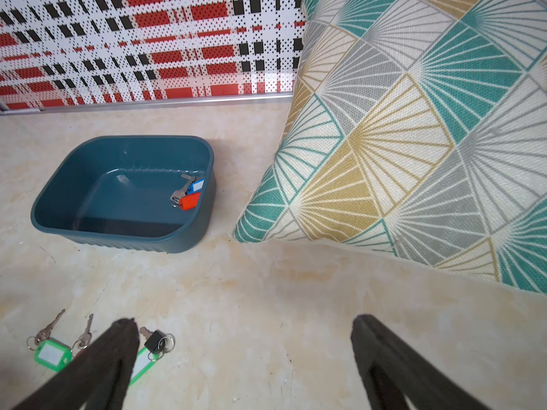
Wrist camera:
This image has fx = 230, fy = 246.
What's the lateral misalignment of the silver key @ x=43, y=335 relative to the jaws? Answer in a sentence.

Compared with the fingertips, the silver key @ x=43, y=335 sits off to the side by 25.2 centimeters to the left.

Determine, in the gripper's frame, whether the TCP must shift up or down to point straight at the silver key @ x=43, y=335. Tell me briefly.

Move down.

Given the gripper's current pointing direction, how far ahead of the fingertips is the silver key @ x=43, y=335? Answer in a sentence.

Measured along the approach axis, the fingertips are short of the silver key @ x=43, y=335 by 12.6 centimeters.

